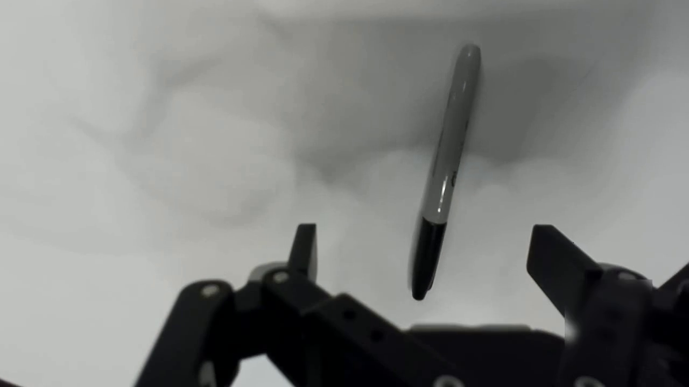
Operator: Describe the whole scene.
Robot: A grey marker with a black cap rests on a pale, softly creased surface. The dark jaws of a gripper reach in from the bottom of the view, open on either side of the cap end. The picture looks almost colourless, with soft shadows across the upper part.
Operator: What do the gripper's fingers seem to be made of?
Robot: Probably black plastic
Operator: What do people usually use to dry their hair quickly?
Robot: A hair dryer
Operator: Let me know how far beyond the point at 177,353 the point at 527,158 sits along the viewing direction. [millimetres] Leave out the unit.
Robot: 120
Operator: How far into the scene is the point at 200,139, counting from the camera? [millimetres] Leave out the unit.
Robot: 204
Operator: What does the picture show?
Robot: A marker with a dark cap lies on a pale, wrinkled surface in front of an open black gripper.
Operator: closest to cam between the point at 274,274 and the point at 262,166?
Robot: point at 274,274
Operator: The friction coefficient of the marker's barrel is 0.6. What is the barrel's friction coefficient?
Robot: 0.6
